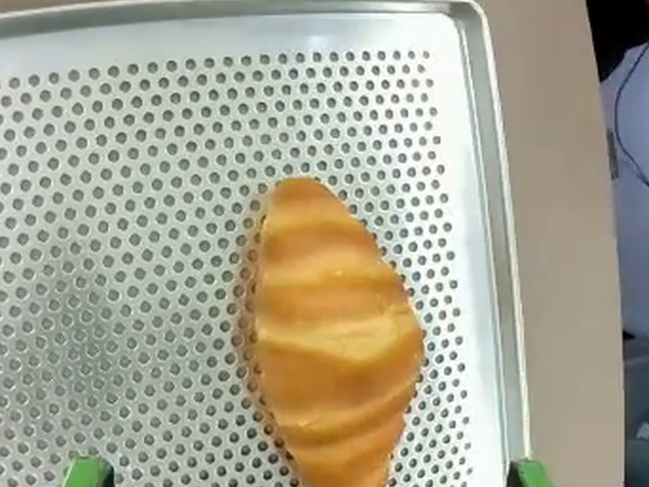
I'd like the distance from the camera to pixel 536,408. Answer: 35.0 centimetres
Which is further into the scene, pixel 627,347 or the croissant near 334,343? Answer: pixel 627,347
Let me know whether pixel 31,465 is farther from the camera than 10 centimetres. Return a boolean. Answer: true
